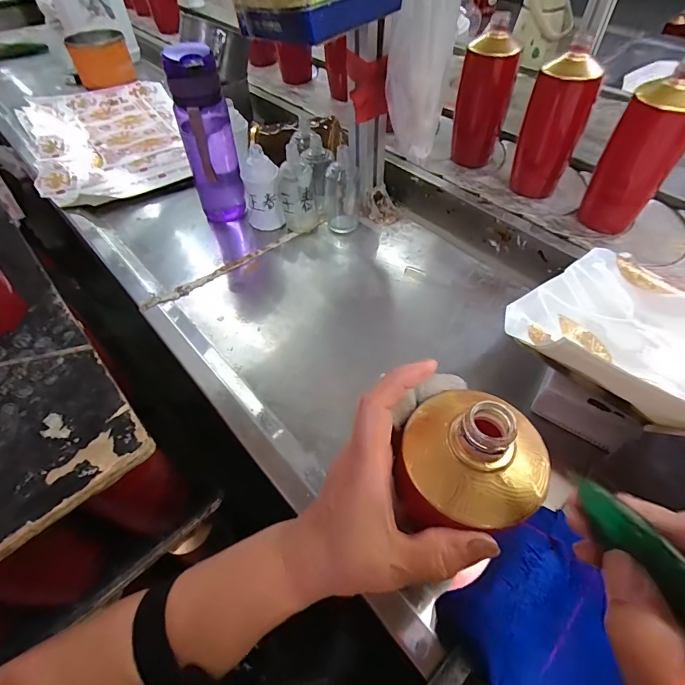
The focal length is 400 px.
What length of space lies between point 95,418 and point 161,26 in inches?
49.72

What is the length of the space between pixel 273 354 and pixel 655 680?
0.41 metres

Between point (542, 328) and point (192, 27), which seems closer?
point (542, 328)

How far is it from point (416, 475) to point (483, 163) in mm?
632

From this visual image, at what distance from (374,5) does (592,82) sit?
309 millimetres

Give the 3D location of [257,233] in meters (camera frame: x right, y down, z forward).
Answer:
(-0.137, -0.175, 0.640)

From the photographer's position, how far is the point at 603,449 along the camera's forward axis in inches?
14.12

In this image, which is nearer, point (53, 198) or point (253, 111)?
point (53, 198)

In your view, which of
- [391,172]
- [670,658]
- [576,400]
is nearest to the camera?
[670,658]

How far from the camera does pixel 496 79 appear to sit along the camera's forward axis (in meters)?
0.58

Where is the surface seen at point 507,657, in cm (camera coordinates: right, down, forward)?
(11.1, 21.2, 26.7)

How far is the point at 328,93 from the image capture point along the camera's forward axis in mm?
883

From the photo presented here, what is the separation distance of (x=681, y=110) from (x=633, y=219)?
141 mm

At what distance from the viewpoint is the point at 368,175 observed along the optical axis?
2.017ft

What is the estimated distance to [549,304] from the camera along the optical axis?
0.43 m

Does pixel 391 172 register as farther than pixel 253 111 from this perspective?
No

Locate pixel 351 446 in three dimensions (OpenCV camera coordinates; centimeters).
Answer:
(0.5, 5.8, 22.3)

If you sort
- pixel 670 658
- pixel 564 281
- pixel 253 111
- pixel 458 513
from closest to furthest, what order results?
pixel 670 658, pixel 458 513, pixel 564 281, pixel 253 111

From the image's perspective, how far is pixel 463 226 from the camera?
25.18 inches

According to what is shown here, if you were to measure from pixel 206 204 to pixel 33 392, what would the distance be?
369 mm

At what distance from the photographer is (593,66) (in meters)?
0.51

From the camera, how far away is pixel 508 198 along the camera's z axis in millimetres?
623

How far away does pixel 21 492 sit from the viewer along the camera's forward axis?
0.31 metres
